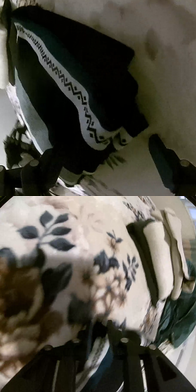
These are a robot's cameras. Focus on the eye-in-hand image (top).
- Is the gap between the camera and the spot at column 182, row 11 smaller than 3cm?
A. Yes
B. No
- B. No
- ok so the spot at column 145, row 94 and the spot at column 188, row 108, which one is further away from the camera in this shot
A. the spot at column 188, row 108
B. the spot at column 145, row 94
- B. the spot at column 145, row 94
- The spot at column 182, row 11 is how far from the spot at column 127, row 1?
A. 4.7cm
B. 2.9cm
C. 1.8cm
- A. 4.7cm
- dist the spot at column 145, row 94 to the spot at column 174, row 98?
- 2.7cm
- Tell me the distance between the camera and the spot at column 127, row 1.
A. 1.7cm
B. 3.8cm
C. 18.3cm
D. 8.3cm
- D. 8.3cm
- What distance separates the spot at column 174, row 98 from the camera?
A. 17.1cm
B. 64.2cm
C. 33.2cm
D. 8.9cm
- D. 8.9cm
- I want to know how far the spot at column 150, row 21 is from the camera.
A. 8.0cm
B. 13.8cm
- A. 8.0cm
